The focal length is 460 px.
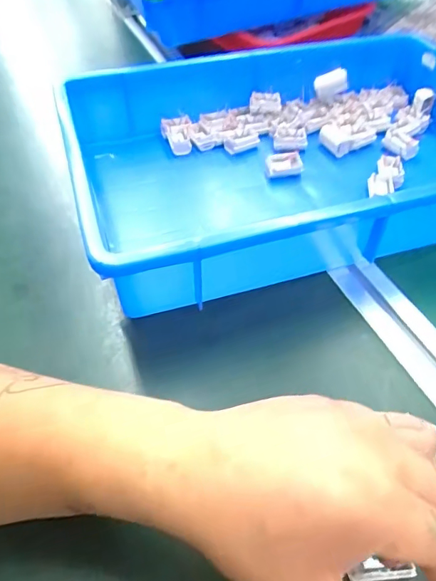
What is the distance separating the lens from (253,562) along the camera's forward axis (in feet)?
0.600

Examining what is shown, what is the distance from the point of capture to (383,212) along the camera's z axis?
339 mm

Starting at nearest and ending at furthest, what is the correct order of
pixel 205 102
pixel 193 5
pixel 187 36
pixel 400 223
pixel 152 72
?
pixel 400 223, pixel 152 72, pixel 205 102, pixel 193 5, pixel 187 36

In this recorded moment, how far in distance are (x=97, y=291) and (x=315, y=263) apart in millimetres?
186

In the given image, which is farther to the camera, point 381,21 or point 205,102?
point 381,21

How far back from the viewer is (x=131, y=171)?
50.1cm

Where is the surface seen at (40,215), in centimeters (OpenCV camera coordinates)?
(-18.1, -7.7, 47.2)

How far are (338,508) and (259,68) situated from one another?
47.7 cm

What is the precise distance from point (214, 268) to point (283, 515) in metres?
0.179

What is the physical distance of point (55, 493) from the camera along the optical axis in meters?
0.221

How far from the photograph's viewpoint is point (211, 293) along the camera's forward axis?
1.167 feet

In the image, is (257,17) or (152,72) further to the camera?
(257,17)

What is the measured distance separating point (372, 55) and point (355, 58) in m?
0.023

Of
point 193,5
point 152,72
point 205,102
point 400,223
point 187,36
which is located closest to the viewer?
point 400,223

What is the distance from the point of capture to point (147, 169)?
0.499m

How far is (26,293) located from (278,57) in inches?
14.56

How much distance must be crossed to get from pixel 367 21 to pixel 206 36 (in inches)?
9.07

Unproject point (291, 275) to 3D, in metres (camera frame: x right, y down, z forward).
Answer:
(0.059, -0.012, 0.373)

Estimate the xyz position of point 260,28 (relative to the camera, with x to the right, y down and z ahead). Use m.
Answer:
(0.060, -0.372, 0.656)

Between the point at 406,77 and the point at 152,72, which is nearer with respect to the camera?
the point at 152,72

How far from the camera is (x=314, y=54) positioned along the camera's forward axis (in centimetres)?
52.8

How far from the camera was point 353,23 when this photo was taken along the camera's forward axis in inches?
26.34

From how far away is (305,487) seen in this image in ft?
0.589
